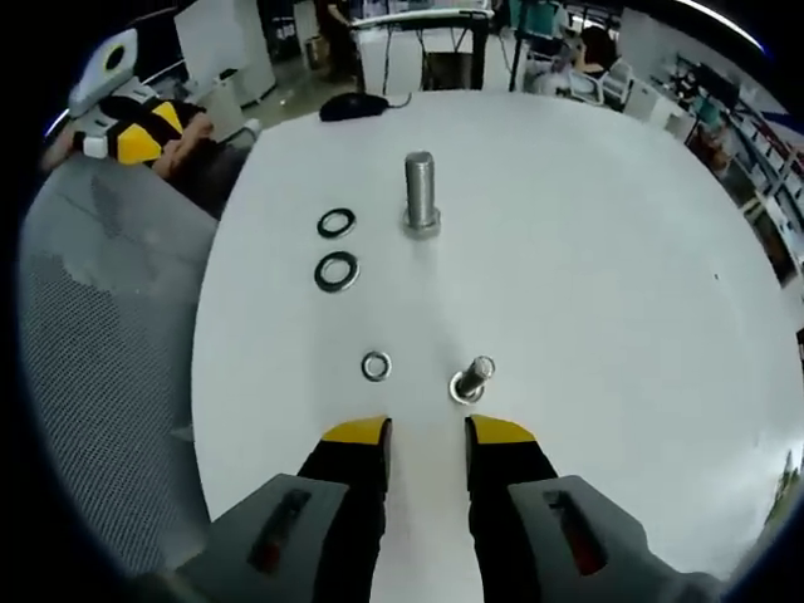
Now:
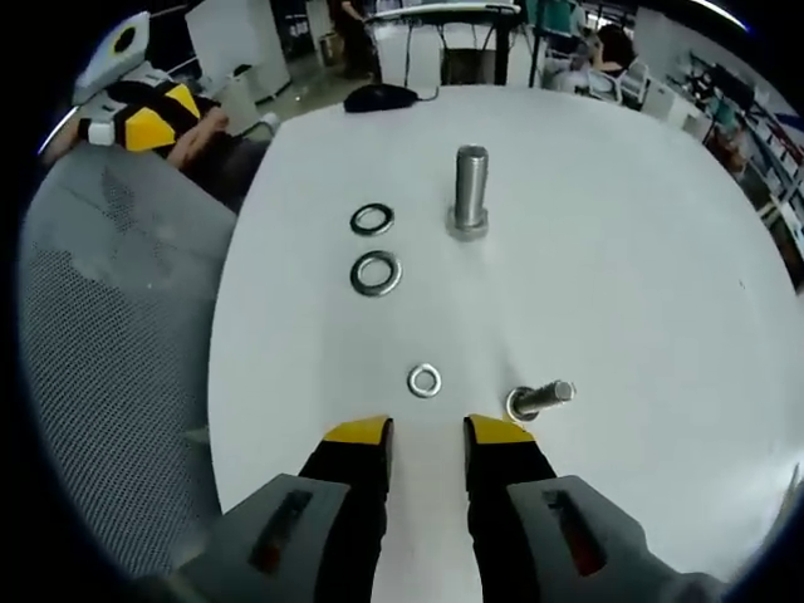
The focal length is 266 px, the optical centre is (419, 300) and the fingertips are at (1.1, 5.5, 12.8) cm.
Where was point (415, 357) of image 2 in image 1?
[369, 345]
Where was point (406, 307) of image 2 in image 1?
[362, 300]
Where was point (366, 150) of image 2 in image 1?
[336, 157]
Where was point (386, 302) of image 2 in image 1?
[344, 296]
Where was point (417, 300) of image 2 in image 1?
[373, 295]
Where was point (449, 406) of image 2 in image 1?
[399, 389]
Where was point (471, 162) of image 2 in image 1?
[418, 167]
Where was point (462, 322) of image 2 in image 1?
[412, 313]
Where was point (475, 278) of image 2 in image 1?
[426, 273]
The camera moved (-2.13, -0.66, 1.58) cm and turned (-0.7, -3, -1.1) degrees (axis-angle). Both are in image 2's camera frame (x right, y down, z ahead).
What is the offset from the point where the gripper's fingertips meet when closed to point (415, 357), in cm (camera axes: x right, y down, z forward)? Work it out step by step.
Match in image 1: (369, 345)
Lens distortion: small
Corrected for the turn = (369, 345) rotated by (0.7, 3, 1.1) degrees = (383, 340)
Shift in x = 383 - 415 = -32 px
Pixels from centre = 383 - 419 = -36 px
Depth = (focal length * move right - pixels from centre * move ahead) / shift = (266 * (-2.13) - (-36) * 1.58) / (-32) = (-566.58 - (-56.88)) / (-32) = -509.7 / (-32) = 15.9 cm
Right of the camera = (x - centre x) * depth / focal length = (415 - 419) * 15.9 / 266 = -0.2 cm
Down from the camera = (y - centre y) * depth / focal length = (357 - 300) * 15.9 / 266 = 3.4 cm
Offset = (right, down, depth) - fingertips = (-0.2, 3.4, 15.9) - (1.1, 5.5, 12.8) = (-1.3, -2.1, 3.1) cm
Is that point where the fingertips would close? no
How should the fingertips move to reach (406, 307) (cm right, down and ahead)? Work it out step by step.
Match in image 1: (362, 300)
Lens distortion: small
Corrected for the turn = (362, 300) rotated by (0.7, 3, 1.1) degrees = (376, 296)
Shift in x = 376 - 406 = -30 px
Pixels from centre = 376 - 419 = -43 px
Depth = (focal length * move right - pixels from centre * move ahead) / shift = (266 * (-2.13) - (-43) * 1.58) / (-30) = (-566.58 - (-67.94)) / (-30) = -498.64 / (-30) = 16.6 cm
Right of the camera = (x - centre x) * depth / focal length = (406 - 419) * 16.6 / 266 = -0.8 cm
Down from the camera = (y - centre y) * depth / focal length = (307 - 300) * 16.6 / 266 = 0.4 cm
Offset = (right, down, depth) - fingertips = (-0.8, 0.4, 16.6) - (1.1, 5.5, 12.8) = (-1.9, -5.1, 3.8) cm
Is that point where the fingertips would close? no
